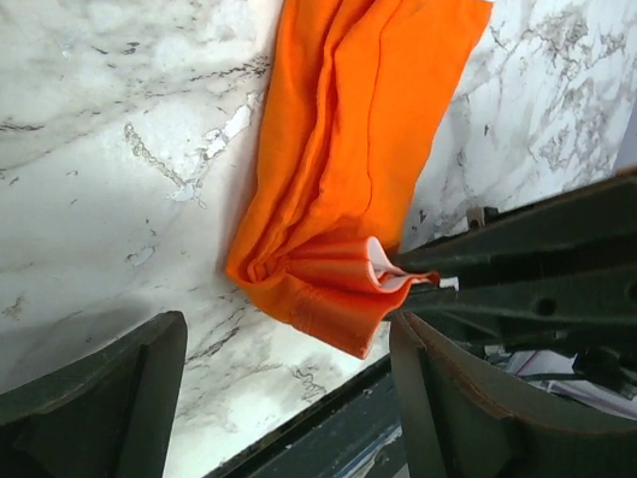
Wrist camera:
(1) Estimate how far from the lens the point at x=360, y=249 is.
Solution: Approx. 17.1 cm
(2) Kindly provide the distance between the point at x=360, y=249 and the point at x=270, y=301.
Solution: Approx. 4.0 cm
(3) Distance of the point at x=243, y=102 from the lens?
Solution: Approx. 15.8 cm
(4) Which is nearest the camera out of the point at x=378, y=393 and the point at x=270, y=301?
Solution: The point at x=270, y=301
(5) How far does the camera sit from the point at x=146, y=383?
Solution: Approx. 10.9 cm
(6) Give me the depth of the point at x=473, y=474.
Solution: Approx. 7.5 cm
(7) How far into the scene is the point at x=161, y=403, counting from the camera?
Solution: Approx. 12.0 cm
